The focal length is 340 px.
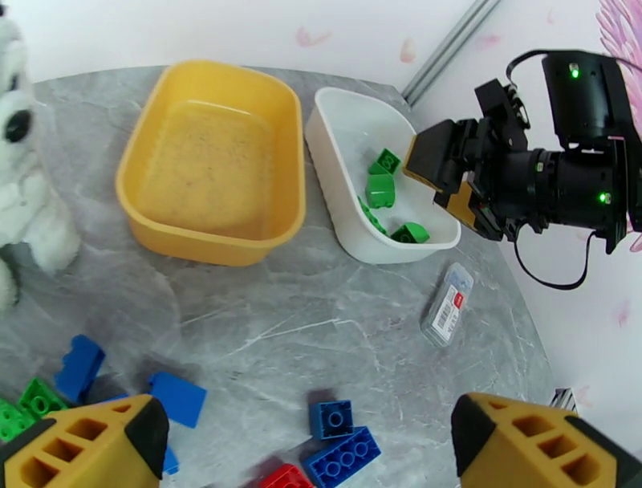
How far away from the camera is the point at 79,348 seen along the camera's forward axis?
0.189 metres

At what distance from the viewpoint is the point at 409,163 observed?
26.9 cm

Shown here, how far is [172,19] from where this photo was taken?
1.105 feet

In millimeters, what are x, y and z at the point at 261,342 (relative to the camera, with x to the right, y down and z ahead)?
(-44, 79, 287)

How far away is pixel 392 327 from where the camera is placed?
1.164 ft

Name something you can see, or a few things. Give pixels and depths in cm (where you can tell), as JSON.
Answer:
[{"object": "grey marble tabletop", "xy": [321, 265], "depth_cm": 35.2}, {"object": "green lego", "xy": [32, 397]}, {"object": "small clear packet", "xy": [448, 304]}, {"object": "red lego", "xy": [284, 477], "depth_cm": 22.2}, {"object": "yellow tray", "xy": [208, 160], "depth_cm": 34.8}]

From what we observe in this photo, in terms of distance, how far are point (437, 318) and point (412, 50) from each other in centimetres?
52.5

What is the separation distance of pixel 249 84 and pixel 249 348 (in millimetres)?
303

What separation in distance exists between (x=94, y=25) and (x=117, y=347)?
15.40 inches

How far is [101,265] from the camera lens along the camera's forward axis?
0.826 ft

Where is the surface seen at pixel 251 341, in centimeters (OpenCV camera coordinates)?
(-5.2, 7.7, 28.4)

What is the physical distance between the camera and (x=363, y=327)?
13.37 inches

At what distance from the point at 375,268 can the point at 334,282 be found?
0.062 m

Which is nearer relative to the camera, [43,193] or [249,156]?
[43,193]

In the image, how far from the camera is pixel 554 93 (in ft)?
0.539

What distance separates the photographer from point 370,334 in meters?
0.339

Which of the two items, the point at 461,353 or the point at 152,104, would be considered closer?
the point at 152,104

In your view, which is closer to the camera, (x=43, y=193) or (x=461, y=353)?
(x=43, y=193)
